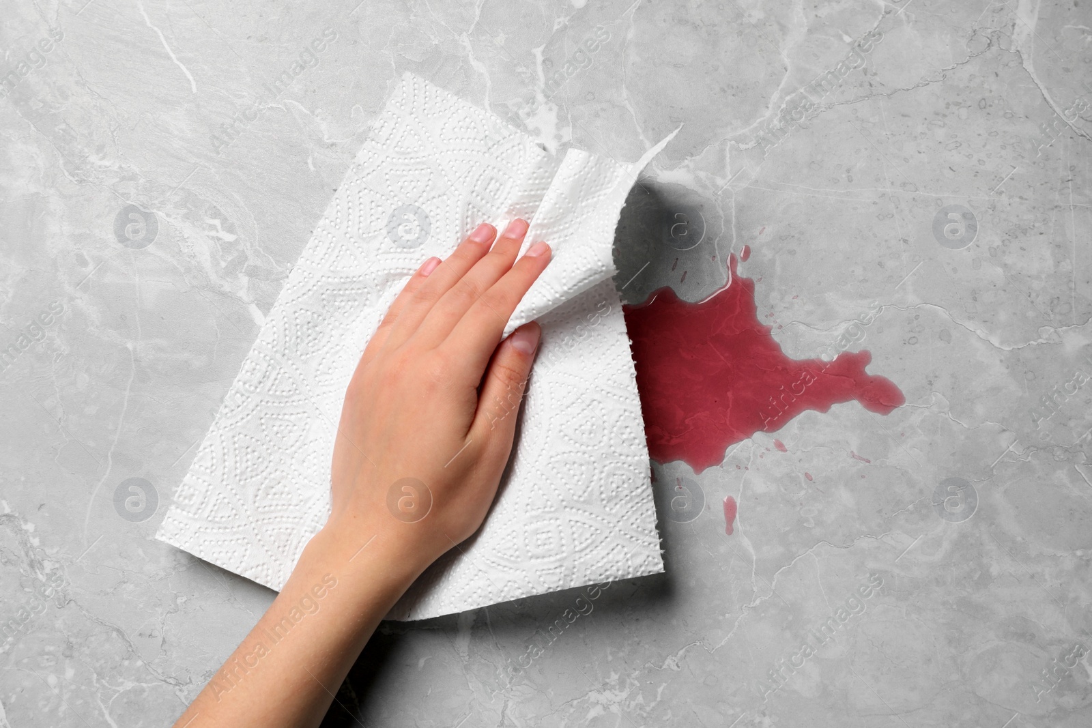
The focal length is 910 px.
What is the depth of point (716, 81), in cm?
49.9
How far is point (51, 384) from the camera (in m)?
0.503
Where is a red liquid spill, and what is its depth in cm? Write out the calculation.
Pixel: (731, 374)
Endpoints: (636, 364), (904, 398)
Span in the image = √((904 − 636)² + (398 − 364)²) = 270 px
Real span ≈ 14.5 cm
Depth = focal length × real span / span in the image = 910 × 14.5 / 270 = 48.9 cm
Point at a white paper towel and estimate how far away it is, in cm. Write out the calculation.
Pixel: (340, 314)
Endpoints: (388, 616), (536, 144)
Span in the image = √((536 − 388)² + (616 − 144)²) = 495 px
Real span ≈ 25.0 cm
Depth = focal length × real span / span in the image = 910 × 25.0 / 495 = 46.0 cm
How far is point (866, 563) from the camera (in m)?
0.481
